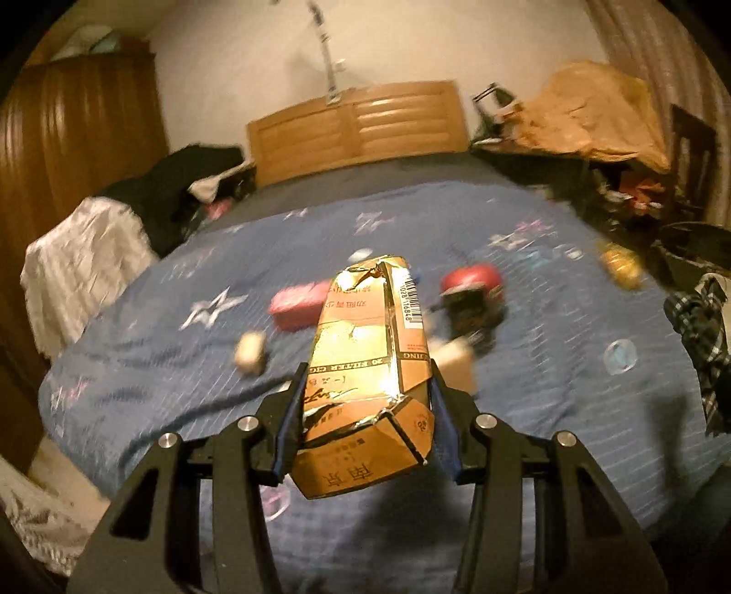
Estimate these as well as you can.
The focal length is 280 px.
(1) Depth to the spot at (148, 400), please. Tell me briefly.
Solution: About 11.3 in from the camera.
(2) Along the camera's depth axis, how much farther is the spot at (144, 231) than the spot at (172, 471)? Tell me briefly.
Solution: by 44.7 in
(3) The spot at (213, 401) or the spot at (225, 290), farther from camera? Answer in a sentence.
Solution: It's the spot at (225, 290).
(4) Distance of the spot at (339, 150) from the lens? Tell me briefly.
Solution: Looks like 65.9 in.
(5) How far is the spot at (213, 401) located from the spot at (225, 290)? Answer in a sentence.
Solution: The distance is about 13.1 in.
